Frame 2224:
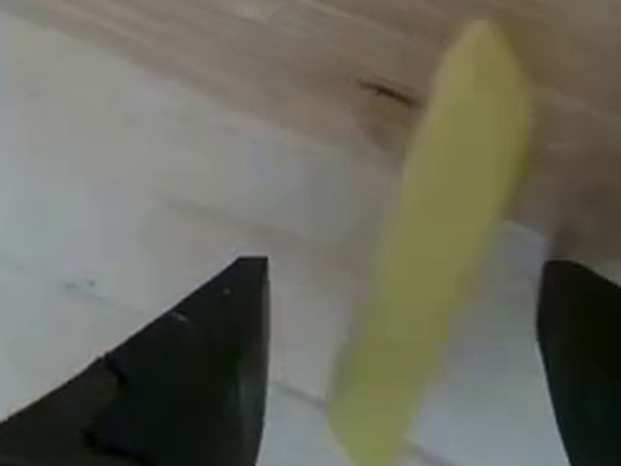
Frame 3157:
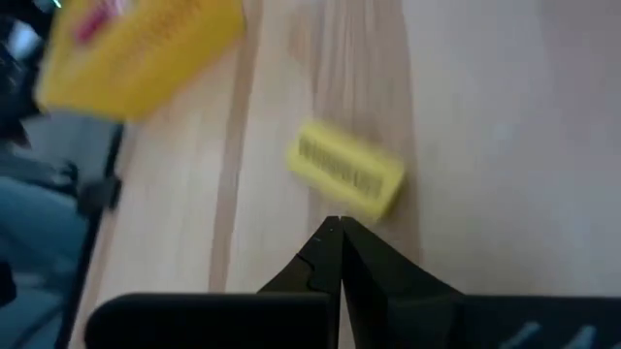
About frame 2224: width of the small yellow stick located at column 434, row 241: 1.5 cm
